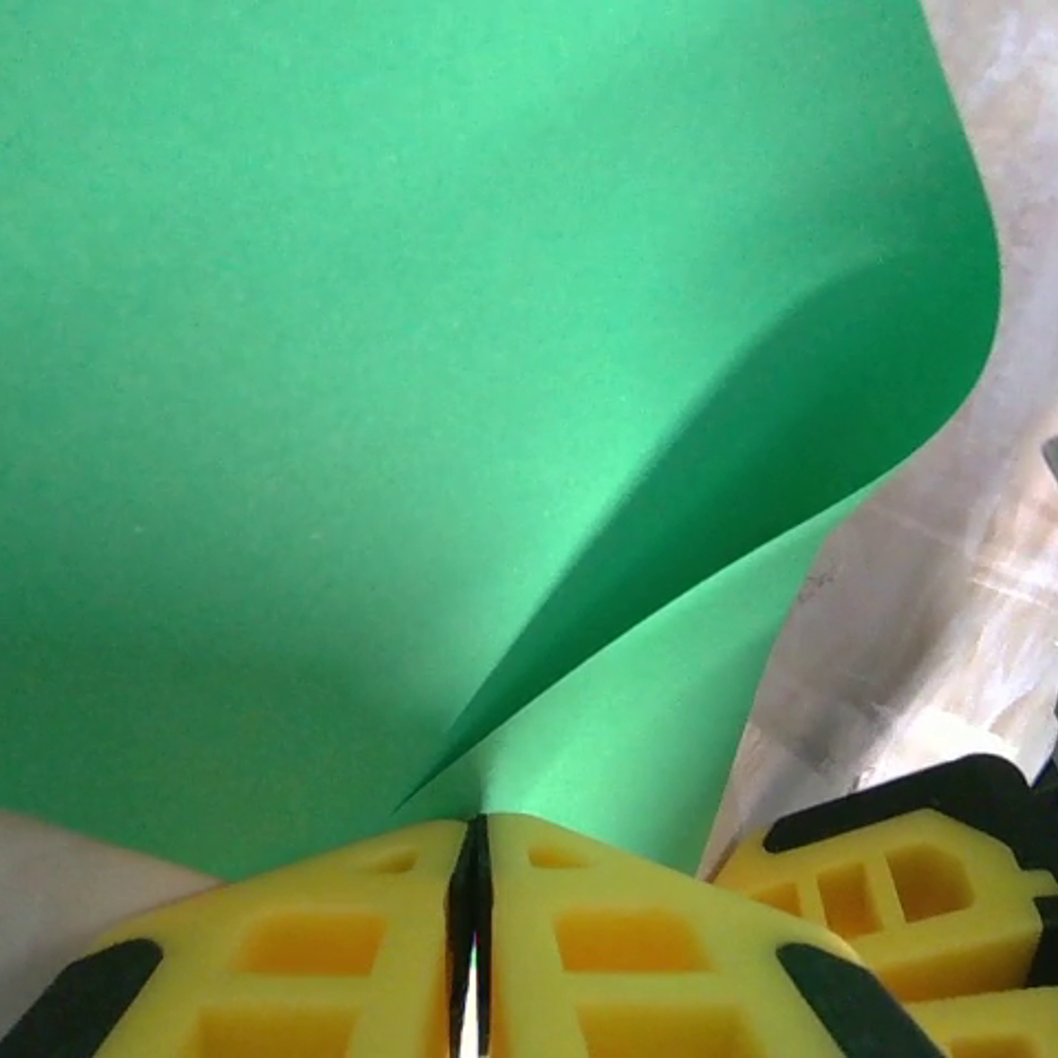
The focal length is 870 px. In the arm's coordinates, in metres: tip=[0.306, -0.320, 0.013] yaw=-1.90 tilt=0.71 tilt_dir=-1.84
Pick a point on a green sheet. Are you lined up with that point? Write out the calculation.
Green sheet: pixel (327, 419)
Spot straight below the gripper: (464, 853)
Offset right in the picture: about -0.015 m
Offset up in the picture: about 0.051 m
Picture right, in the arm's axes = (cos(yaw), sin(yaw)) = (cos(-1.90), sin(-1.90)) = (-0.323, -0.946)
Picture up, in the arm's axes = (-sin(yaw), cos(yaw)) = (0.946, -0.323)
Move = offset right * picture right + offset up * picture up = -0.015 * (-0.323, -0.946) + 0.051 * (0.946, -0.323) = (0.053, -0.002) m
New position = tip + move = (0.306, -0.320) + (0.053, -0.002) = (0.359, -0.322) m
Length of the move = sqrt(0.053^2 + (-0.002)^2) = 0.053 m
Lined up (within 0.02 m)? 0.053 >= 0.02, so no
